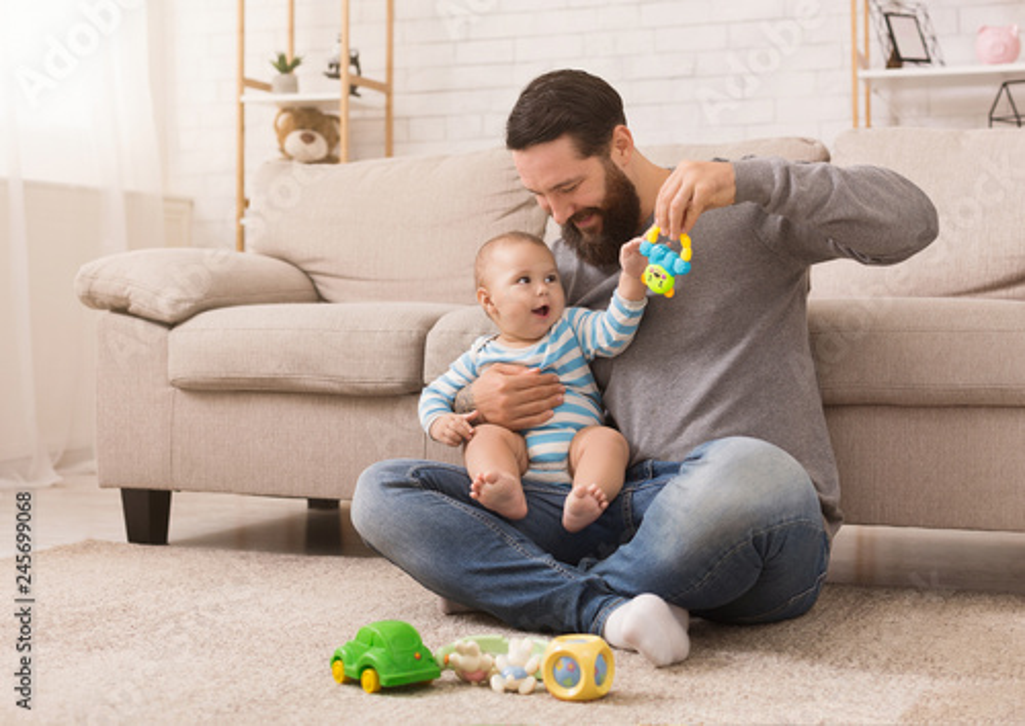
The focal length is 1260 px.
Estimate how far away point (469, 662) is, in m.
1.423
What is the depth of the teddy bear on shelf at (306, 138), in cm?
419.9
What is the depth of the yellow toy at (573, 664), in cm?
134.8
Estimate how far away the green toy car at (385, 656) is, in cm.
139.4
